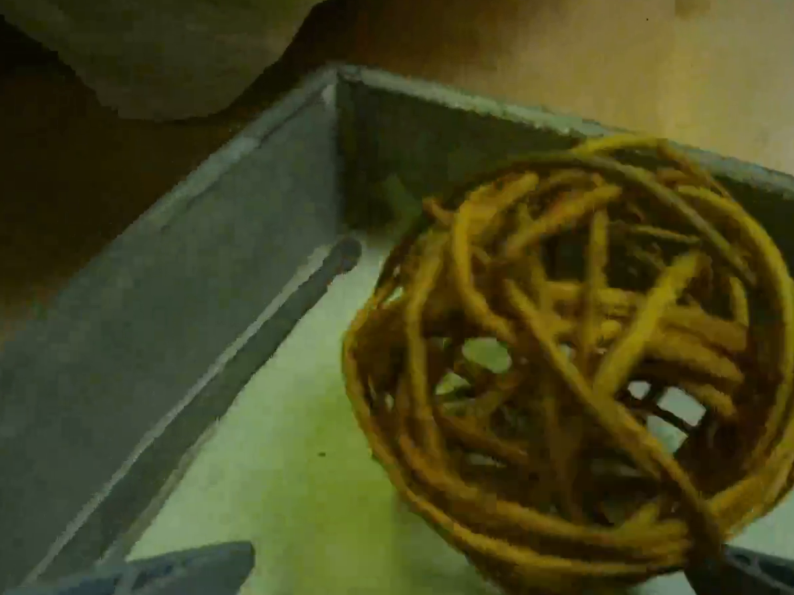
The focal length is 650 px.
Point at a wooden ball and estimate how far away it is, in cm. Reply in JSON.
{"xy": [581, 375], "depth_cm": 8.5}
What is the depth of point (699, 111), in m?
0.225
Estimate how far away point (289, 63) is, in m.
0.269
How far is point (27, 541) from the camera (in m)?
0.136
